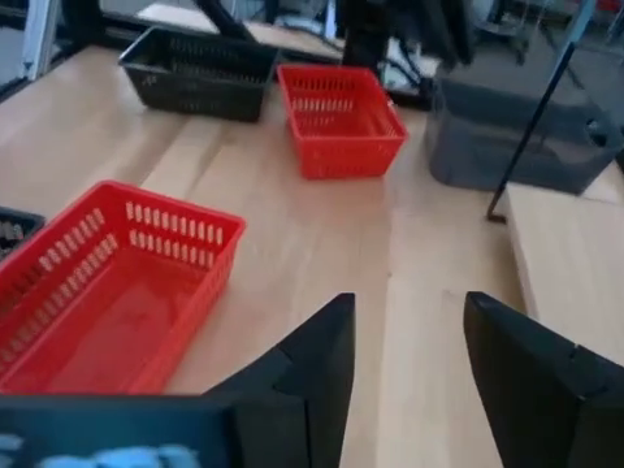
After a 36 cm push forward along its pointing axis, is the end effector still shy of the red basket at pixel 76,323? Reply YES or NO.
NO.
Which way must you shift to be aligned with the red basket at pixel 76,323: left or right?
Left.
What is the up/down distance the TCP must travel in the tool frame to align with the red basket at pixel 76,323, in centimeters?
9.6 cm down.
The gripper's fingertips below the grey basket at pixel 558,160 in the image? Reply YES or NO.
YES.
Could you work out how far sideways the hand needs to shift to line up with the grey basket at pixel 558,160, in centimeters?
17.8 cm to the right.
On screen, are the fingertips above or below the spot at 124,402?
Above.
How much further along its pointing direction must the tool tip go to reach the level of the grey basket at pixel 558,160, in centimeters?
32.0 cm.
